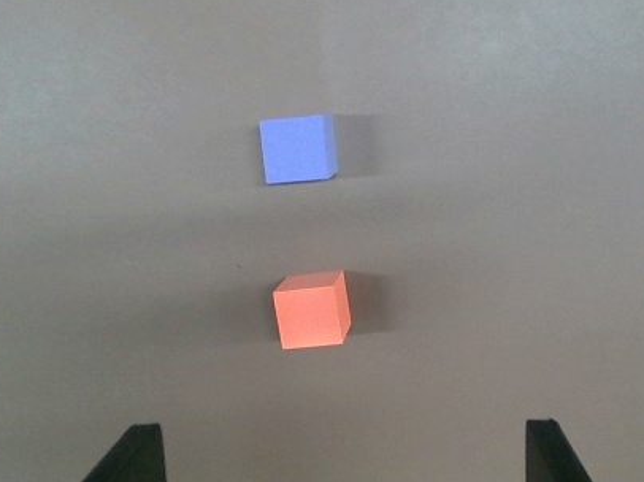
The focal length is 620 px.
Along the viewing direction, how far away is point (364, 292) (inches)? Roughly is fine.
26 inches
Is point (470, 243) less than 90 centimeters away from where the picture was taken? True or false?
true
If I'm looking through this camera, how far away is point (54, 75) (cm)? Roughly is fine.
67 centimeters
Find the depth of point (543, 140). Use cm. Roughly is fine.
58 centimeters
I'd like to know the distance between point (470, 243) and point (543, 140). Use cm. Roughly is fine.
13 centimeters
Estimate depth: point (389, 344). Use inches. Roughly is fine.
26 inches
